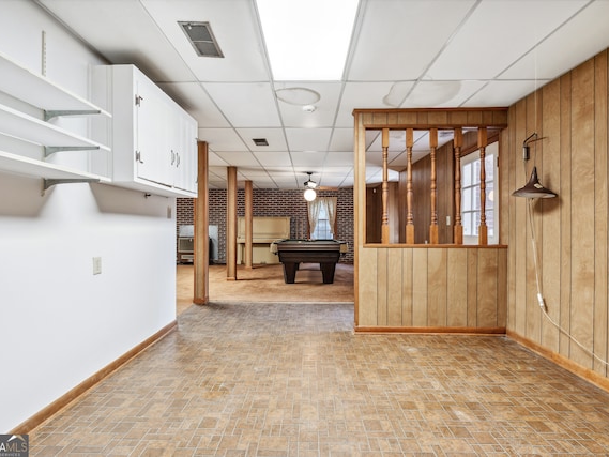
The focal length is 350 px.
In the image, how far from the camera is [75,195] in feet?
7.48

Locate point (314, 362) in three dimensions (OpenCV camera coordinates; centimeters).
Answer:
(8, 112, 294)

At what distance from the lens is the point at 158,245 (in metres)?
3.55

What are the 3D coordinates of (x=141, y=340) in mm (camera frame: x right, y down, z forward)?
(-1468, 1014, 3167)

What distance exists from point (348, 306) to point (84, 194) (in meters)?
3.67

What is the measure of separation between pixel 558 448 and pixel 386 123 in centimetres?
302

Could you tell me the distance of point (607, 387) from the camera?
243cm

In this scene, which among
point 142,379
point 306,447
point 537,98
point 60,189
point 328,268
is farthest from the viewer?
point 328,268

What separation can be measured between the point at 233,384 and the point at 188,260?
28.4ft

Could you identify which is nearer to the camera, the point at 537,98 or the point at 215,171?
the point at 537,98

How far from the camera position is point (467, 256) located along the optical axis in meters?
3.71

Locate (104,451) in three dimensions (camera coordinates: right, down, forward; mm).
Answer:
(-1010, 1123, 1771)

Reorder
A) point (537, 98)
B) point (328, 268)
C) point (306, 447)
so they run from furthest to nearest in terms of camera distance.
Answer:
point (328, 268) > point (537, 98) > point (306, 447)

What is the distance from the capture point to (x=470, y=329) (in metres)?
3.70

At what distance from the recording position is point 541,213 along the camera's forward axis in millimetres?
3125

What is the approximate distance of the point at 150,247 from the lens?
11.0ft

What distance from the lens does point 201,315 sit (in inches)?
178

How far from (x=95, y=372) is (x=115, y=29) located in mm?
2316

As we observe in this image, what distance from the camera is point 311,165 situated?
707 centimetres

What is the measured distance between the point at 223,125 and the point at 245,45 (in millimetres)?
2012

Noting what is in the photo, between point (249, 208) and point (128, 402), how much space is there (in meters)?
6.86

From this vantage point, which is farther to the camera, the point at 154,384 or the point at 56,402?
the point at 154,384

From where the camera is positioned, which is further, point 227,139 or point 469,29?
point 227,139
